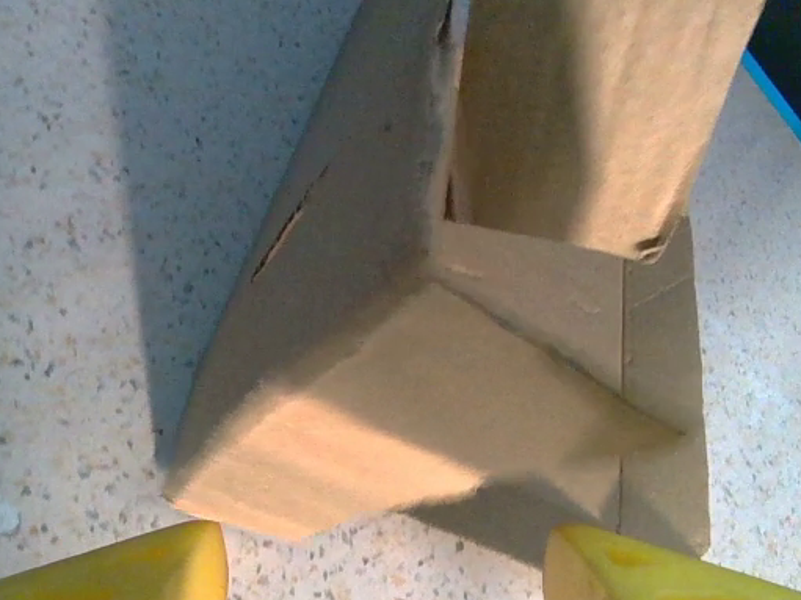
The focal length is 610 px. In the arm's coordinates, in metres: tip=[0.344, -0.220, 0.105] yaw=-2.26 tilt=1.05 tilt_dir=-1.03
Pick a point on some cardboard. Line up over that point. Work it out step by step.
Cardboard: at (405, 357)
Where the gripper would land: (215, 599)
Error right in the picture: about -0.012 m (measured parallel to the ground, though from here the point appears right of the landing spot)
Error up in the picture: about 0.021 m
Picture right, in the arm's axes = (cos(yaw), sin(yaw)) = (cos(-2.26), sin(-2.26)) = (-0.636, -0.772)
Picture up, in the arm's axes = (-sin(yaw), cos(yaw)) = (0.772, -0.636)
Move = error right * picture right + error up * picture up = -0.012 * (-0.636, -0.772) + 0.021 * (0.772, -0.636) = (0.024, -0.004) m
Target = tip + move = (0.344, -0.220) + (0.024, -0.004) = (0.368, -0.224) m
Length of the move = sqrt(0.024^2 + (-0.004)^2) = 0.024 m
Already lined up (within 0.02 m)? 0.024 >= 0.02, so no
